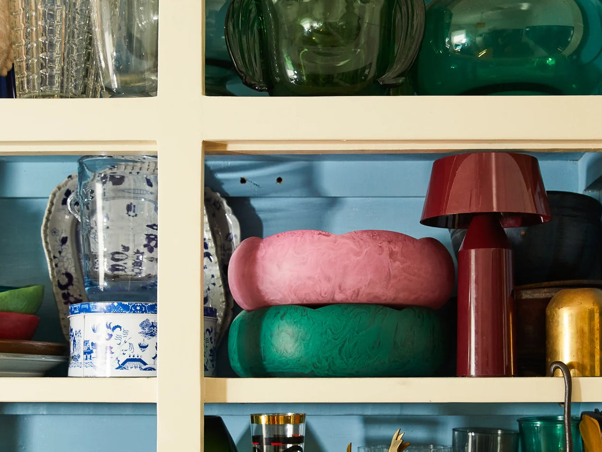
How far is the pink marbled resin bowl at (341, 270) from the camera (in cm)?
82.3
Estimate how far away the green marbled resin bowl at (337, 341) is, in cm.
81.7
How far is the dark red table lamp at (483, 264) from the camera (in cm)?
80.3
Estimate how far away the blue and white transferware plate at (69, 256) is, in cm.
103.5
